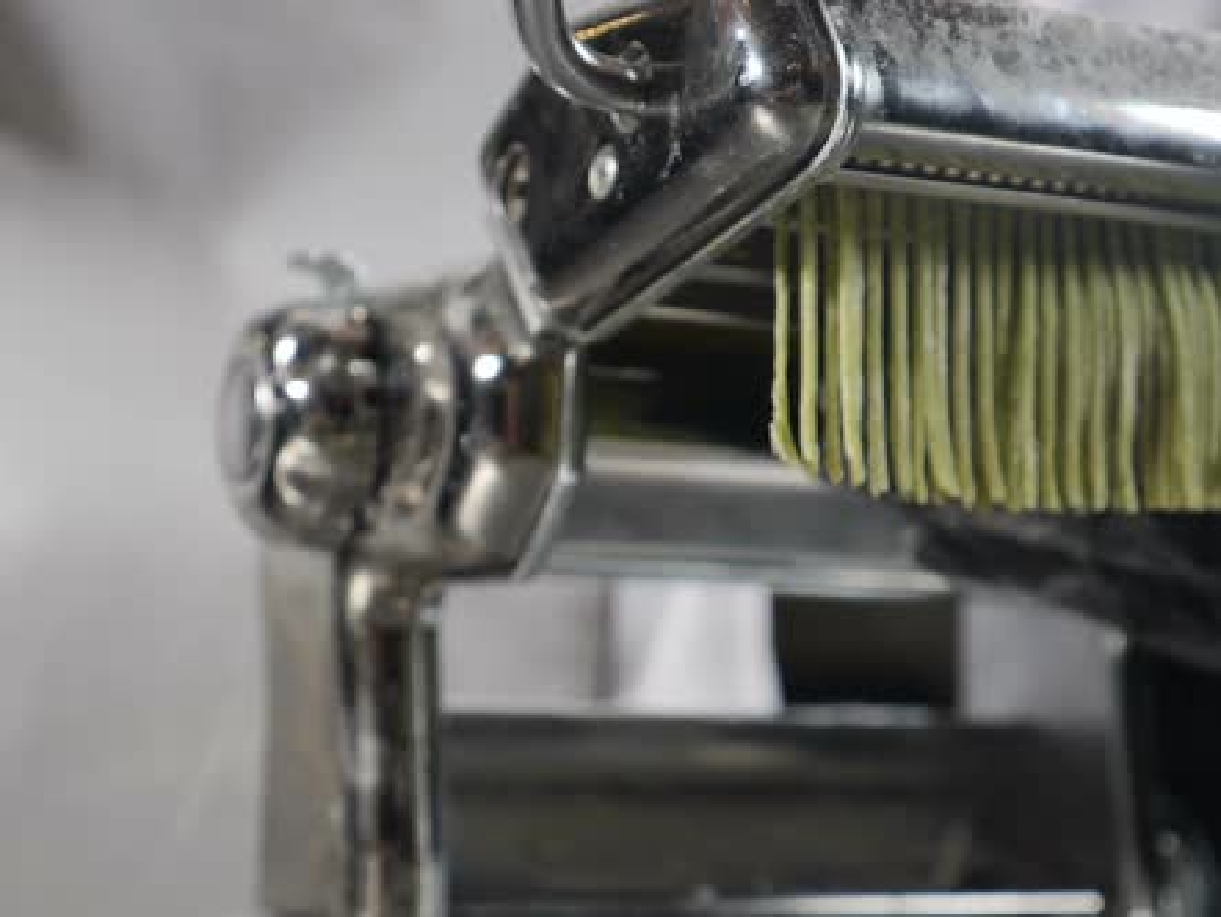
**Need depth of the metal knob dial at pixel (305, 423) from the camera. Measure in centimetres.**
55.4 centimetres

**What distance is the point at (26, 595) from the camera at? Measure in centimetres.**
70.6 centimetres

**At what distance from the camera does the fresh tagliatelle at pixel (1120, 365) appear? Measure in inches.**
20.1 inches

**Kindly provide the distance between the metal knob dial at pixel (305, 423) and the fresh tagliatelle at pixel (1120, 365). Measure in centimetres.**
15.2 centimetres

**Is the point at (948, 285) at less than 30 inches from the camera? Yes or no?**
yes

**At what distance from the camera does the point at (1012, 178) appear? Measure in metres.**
0.465 metres

